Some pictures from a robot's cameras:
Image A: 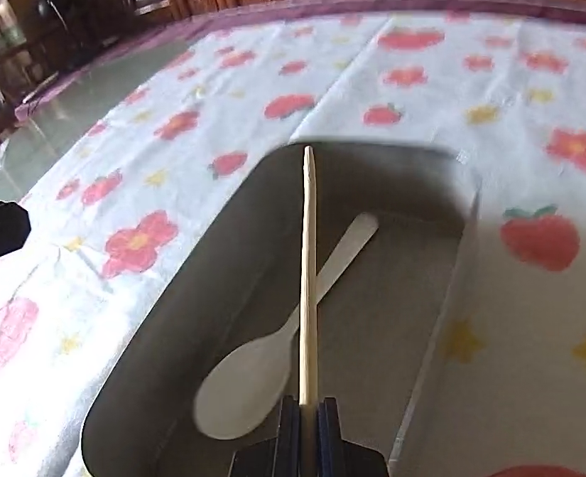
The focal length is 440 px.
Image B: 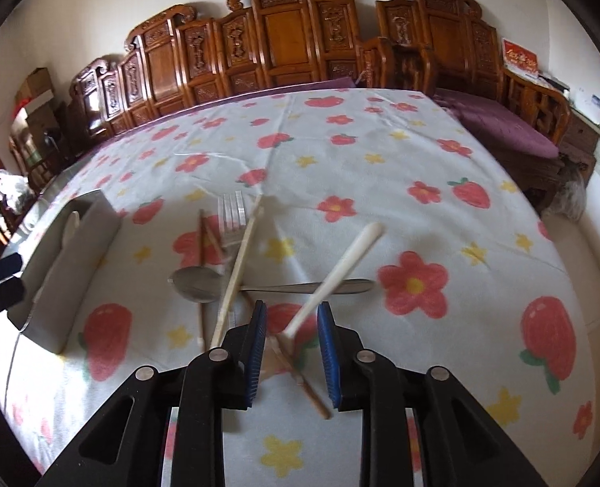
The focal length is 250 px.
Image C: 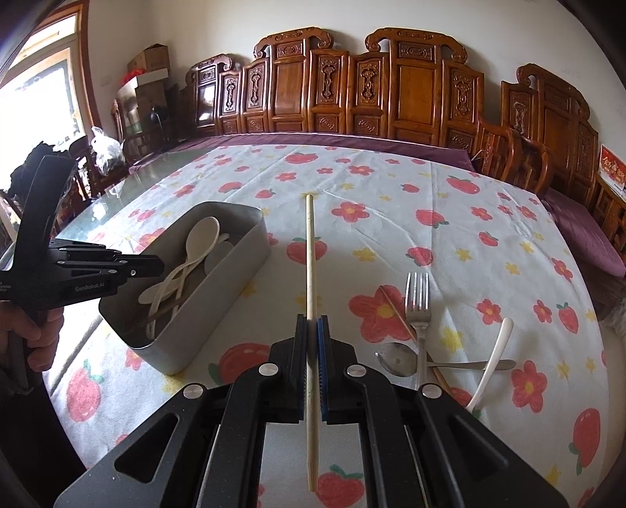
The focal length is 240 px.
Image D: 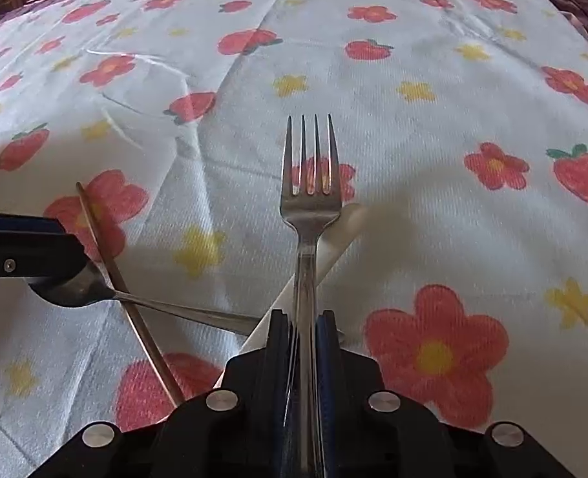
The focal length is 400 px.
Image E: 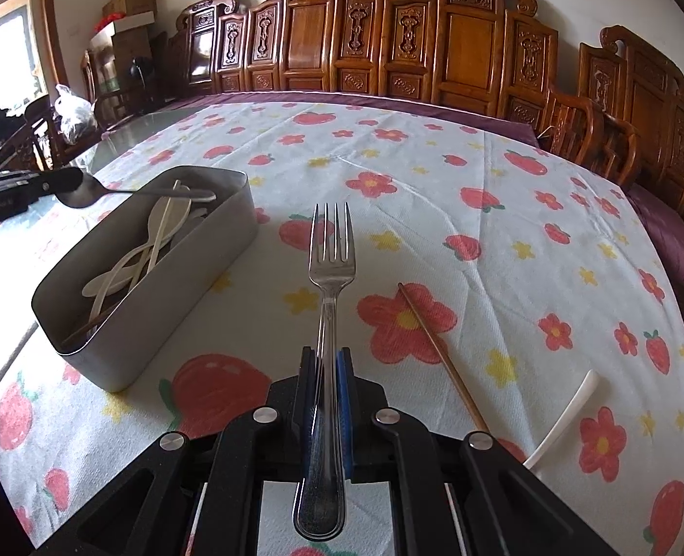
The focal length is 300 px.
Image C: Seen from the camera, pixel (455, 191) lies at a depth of 398 millimeters.
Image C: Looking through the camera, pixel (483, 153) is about 729 millimeters away.
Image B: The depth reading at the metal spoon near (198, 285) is 168 millimeters.
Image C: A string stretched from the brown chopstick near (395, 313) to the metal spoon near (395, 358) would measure 49 millimeters.
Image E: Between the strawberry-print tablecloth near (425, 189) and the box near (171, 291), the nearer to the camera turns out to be the box.
